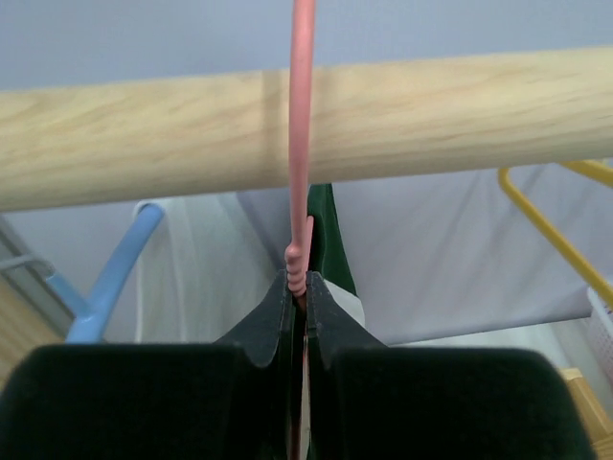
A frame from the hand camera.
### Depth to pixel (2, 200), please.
~8.4 cm

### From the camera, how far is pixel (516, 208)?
~44.5 cm

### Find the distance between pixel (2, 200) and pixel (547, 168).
~46.4 cm

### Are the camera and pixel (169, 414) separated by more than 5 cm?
no

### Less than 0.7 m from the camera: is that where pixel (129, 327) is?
yes

